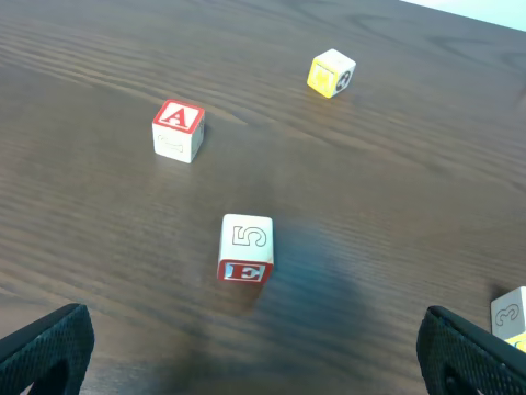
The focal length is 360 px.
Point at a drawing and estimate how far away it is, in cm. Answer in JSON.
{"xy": [511, 311], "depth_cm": 21.6}
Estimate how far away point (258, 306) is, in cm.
21.3
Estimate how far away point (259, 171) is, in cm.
27.7
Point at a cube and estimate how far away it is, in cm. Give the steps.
Location: (331, 71)
Edges: (318, 91), (342, 54)
Apparent size = sqrt((342 - 318)^2 + (91 - 54)^2) = 44 px
Physical size: about 4.0 cm
Distance = focal length * physical size / apparent size = 360 * 4.0 / 44 = 32.7 cm
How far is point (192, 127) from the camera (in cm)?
25.1
